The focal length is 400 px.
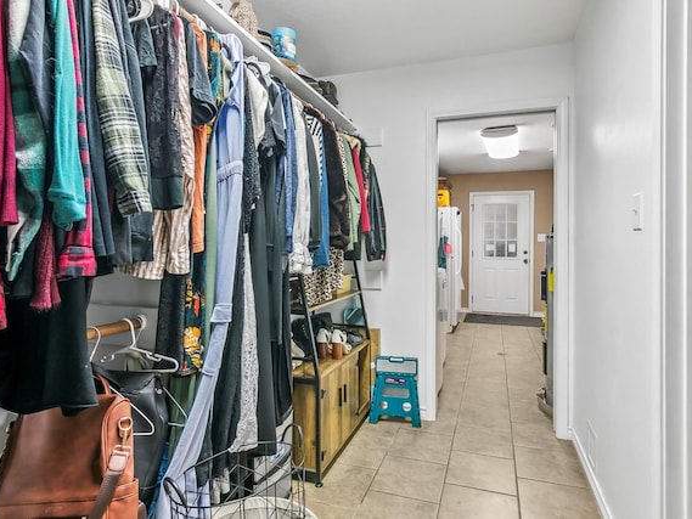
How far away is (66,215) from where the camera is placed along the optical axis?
67cm

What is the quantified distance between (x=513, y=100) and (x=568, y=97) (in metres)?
0.31

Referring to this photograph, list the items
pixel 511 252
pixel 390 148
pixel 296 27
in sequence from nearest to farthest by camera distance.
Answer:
pixel 296 27 < pixel 390 148 < pixel 511 252

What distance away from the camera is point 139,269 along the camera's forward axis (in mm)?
1017

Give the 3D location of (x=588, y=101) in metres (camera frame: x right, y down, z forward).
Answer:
(1.24, -0.81, 1.99)

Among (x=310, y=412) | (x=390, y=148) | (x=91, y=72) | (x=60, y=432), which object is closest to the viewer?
(x=91, y=72)

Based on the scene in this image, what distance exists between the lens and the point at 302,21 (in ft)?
7.27

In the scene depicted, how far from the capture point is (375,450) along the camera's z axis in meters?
2.23

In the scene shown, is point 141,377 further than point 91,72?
Yes

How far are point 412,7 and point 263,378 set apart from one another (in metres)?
1.96

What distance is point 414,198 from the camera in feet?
8.79

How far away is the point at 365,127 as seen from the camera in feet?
9.15

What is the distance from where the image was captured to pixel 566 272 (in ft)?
7.72

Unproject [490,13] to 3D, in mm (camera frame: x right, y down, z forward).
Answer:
(772, -1307, 2092)

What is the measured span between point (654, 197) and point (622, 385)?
733mm

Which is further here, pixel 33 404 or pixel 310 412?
pixel 310 412

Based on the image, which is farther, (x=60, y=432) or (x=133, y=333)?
(x=133, y=333)

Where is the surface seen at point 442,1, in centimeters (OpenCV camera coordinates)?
(49, -131, 200)

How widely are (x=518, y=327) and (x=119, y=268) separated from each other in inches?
212

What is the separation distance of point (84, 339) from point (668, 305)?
1.47 m

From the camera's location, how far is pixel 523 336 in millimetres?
4937

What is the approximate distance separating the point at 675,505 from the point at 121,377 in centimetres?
160

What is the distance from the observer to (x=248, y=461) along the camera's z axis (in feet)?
5.35
